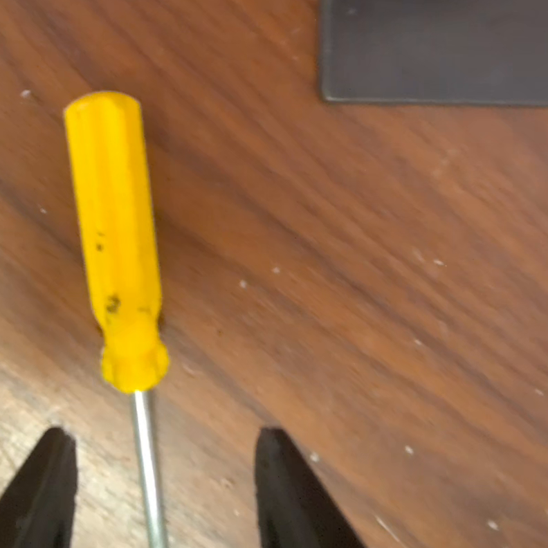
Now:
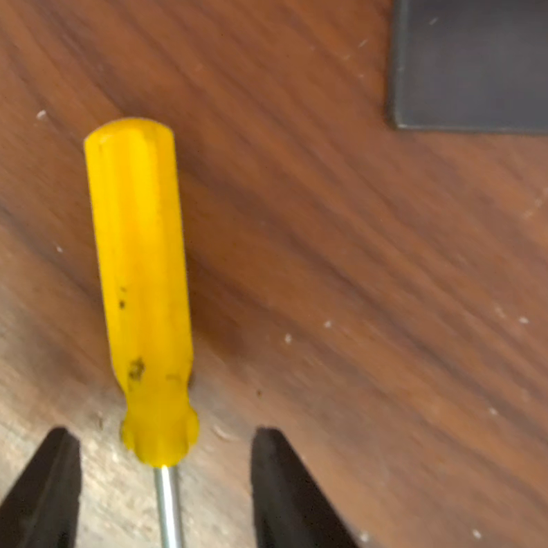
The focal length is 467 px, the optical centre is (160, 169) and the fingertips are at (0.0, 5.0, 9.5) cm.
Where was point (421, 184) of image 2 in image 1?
[348, 148]
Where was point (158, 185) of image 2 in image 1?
[128, 145]
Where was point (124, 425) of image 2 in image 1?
[103, 359]
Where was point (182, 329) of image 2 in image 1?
[151, 269]
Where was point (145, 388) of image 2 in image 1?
[120, 320]
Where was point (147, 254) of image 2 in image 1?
[119, 203]
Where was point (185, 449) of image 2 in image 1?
[156, 377]
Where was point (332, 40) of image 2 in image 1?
[270, 28]
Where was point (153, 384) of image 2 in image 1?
[128, 316]
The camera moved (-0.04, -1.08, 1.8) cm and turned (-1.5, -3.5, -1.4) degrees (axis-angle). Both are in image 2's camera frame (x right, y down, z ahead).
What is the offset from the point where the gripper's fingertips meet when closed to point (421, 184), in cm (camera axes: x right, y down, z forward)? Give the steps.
Match in image 1: (348, 148)
Lens distortion: small
Without the rotation = (348, 148) rotated by (1.5, 3.5, 1.4) degrees = (383, 140)
Parallax in y = 140 - 184 = -44 px
Pixels from centre = 140 - 169 = -29 px
Depth = (focal length * move down - pixels from centre * move ahead) / parallax = (467 * (-1.08) - (-29) * 1.8) / (-44) = (-504.36 - (-52.2)) / (-44) = -452.16 / (-44) = 10.3 cm
Right of the camera = (x - centre x) * depth / focal length = (421 - 160) * 10.3 / 467 = 5.8 cm
Down from the camera = (y - centre y) * depth / focal length = (184 - 169) * 10.3 / 467 = 0.3 cm
Offset = (right, down, depth) - fingertips = (5.8, 0.3, 10.3) - (0.0, 5.0, 9.5) = (5.8, -4.7, 0.8) cm
Would closing now pinch that exact spot? no
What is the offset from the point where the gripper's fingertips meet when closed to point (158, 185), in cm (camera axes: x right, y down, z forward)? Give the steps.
Match in image 1: (128, 145)
Lens distortion: small
Without the rotation = (128, 145) rotated by (1.5, 3.5, 1.4) degrees = (157, 132)
Parallax in y = 132 - 185 = -53 px
Pixels from centre = 132 - 169 = -37 px
Depth = (focal length * move down - pixels from centre * move ahead) / parallax = (467 * (-1.08) - (-37) * 1.8) / (-53) = (-504.36 - (-66.6)) / (-53) = -437.76 / (-53) = 8.3 cm
Right of the camera = (x - centre x) * depth / focal length = (158 - 160) * 8.3 / 467 = 0.0 cm
Down from the camera = (y - centre y) * depth / focal length = (185 - 169) * 8.3 / 467 = 0.3 cm
Offset = (right, down, depth) - fingertips = (0.0, 0.3, 8.3) - (0.0, 5.0, 9.5) = (0.0, -4.7, -1.2) cm
Would closing now pinch that exact spot? no
